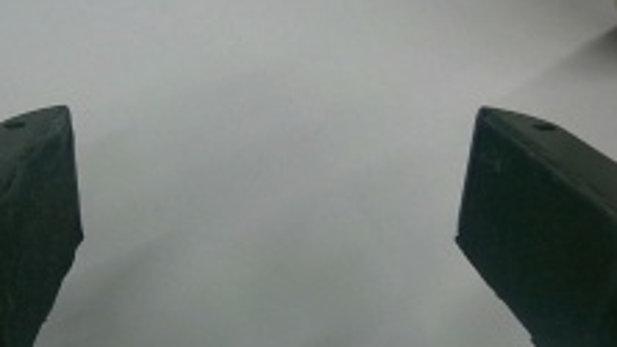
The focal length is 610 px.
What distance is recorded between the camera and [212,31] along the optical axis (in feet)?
0.621

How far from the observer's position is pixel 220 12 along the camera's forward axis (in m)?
0.193

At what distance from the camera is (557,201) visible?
0.093 meters

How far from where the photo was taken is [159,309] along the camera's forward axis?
146 mm

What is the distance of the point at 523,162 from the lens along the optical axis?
0.329 feet

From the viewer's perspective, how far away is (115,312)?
0.143 m
